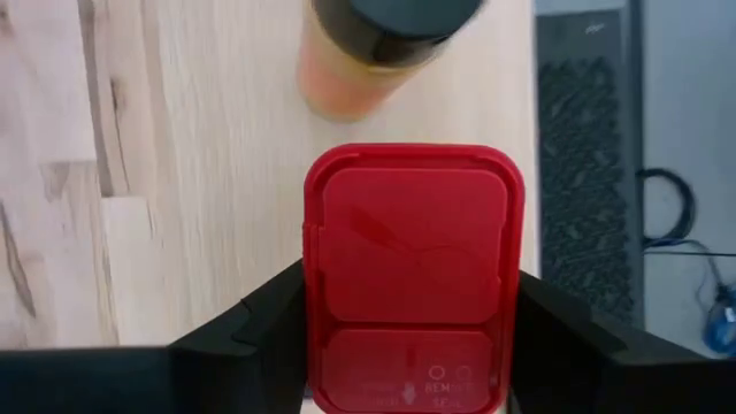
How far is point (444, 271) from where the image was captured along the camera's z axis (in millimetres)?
80

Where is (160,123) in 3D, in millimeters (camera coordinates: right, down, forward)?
(-174, -72, 309)

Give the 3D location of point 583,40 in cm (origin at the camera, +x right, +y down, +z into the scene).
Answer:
(31.7, -25.1, 54.7)

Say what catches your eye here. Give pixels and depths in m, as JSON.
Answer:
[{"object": "red lid", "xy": [415, 230], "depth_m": 0.079}]

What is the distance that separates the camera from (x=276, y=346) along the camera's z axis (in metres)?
0.07

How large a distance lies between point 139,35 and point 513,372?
0.36 metres

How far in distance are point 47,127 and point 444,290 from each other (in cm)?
35.3

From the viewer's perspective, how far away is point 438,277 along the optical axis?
0.08 m

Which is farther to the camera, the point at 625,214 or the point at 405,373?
the point at 625,214

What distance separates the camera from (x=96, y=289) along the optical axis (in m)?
0.31

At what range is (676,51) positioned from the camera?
1275 millimetres

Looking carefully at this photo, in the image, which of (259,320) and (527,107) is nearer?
(259,320)

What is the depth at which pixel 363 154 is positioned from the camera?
0.08m

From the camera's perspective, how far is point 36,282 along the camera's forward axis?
0.30 meters

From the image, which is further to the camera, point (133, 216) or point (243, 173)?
point (133, 216)

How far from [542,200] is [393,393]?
53.4 cm

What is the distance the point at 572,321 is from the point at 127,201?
340mm

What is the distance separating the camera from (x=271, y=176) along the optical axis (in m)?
0.19
